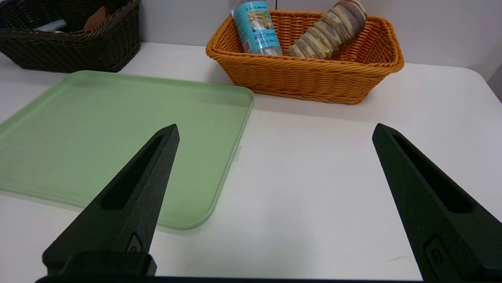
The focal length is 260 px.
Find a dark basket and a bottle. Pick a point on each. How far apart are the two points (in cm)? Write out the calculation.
Dark basket: pixel (100, 49), depth ≈ 46.0 cm
Bottle: pixel (250, 13), depth ≈ 43.1 cm
Gap across the image ≈ 27.8 cm
Depth gap = 46.0 − 43.1 = 2.9 cm
Straight-line distance = √(gap across the image² + depth gap²) = √(27.8² + 2.9²) = 28.0 cm
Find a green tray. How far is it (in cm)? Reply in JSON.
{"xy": [75, 135], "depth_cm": 39.0}
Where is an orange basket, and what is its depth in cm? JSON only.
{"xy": [335, 81], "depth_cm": 37.7}
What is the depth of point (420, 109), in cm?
42.0
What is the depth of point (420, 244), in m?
0.088
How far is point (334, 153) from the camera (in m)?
0.359
